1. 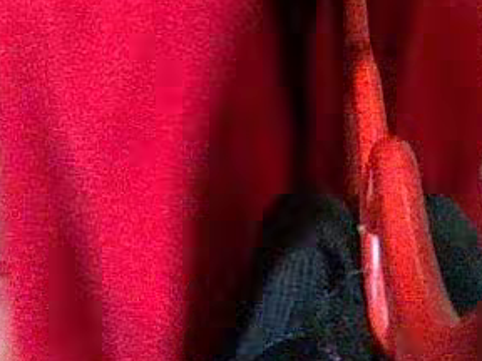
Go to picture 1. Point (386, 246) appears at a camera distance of 66mm.
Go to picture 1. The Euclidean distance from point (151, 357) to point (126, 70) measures 30mm.
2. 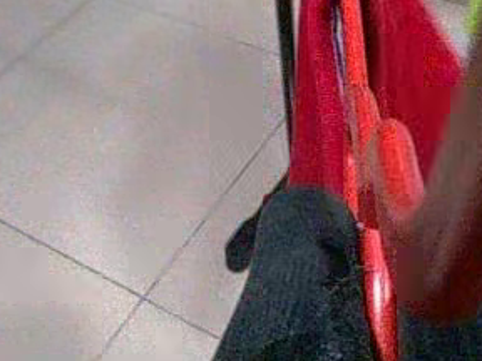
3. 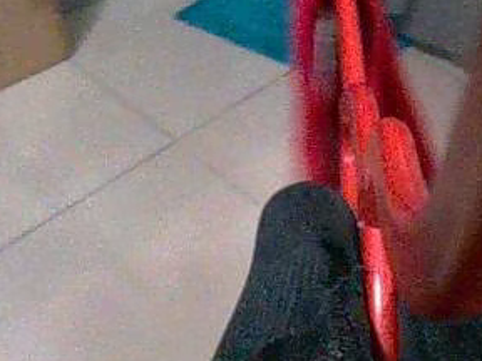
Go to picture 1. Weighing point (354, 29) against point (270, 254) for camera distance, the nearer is point (270, 254).
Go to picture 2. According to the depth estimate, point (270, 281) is 69mm from the camera.
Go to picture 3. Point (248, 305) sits 71mm from the camera.
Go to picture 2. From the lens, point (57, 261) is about 1018mm away.
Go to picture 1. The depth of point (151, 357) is 71mm.
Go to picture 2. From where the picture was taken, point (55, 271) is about 1008mm away.
